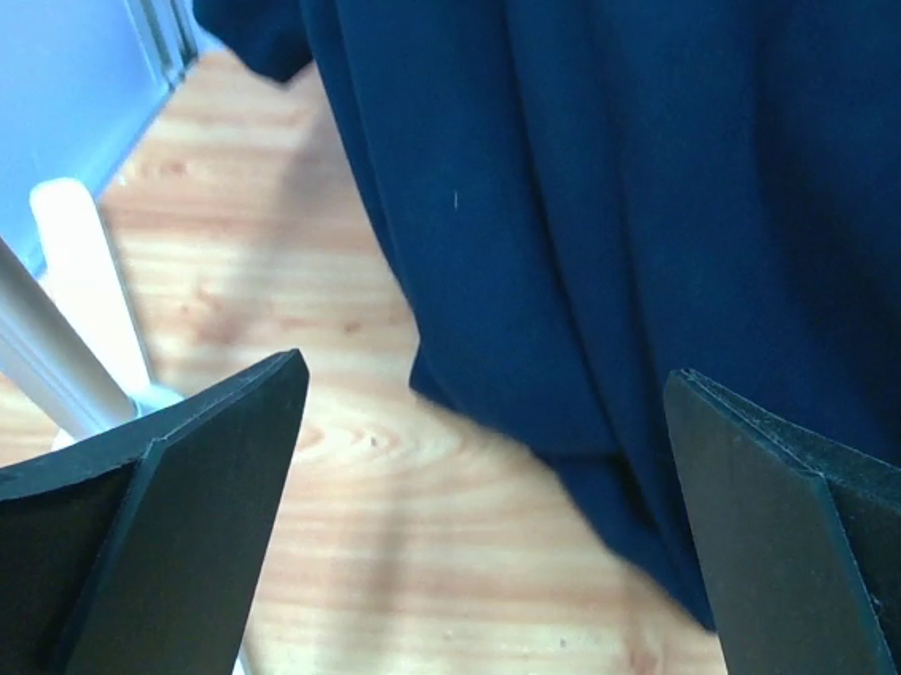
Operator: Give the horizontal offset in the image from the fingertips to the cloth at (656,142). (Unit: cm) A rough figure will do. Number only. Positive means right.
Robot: 4
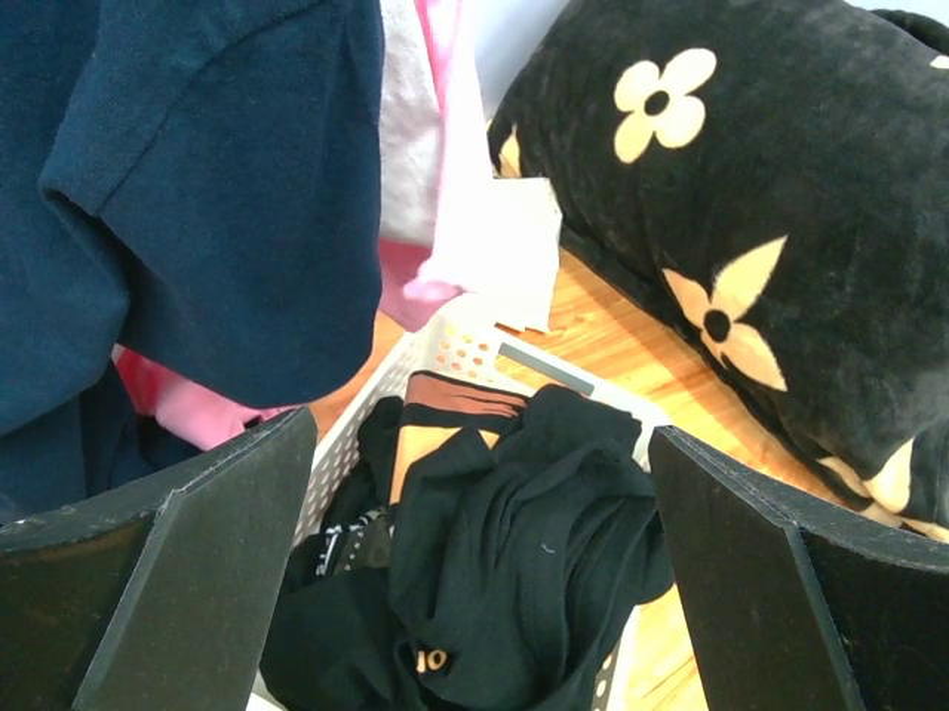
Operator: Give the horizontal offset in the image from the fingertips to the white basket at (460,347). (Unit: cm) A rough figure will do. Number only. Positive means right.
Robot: -2
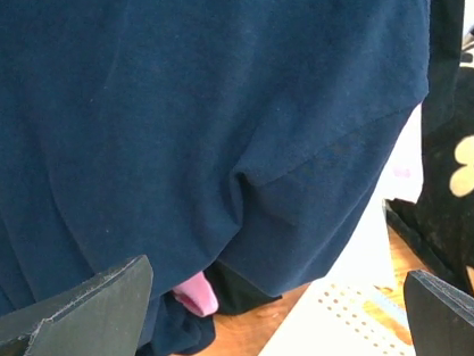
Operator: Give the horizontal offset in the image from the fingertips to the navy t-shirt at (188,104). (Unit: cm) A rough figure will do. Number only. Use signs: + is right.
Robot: -4
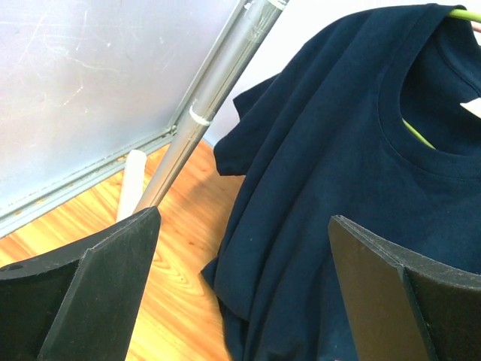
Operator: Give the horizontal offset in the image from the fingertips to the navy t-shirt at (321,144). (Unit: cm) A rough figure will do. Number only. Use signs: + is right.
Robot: 9
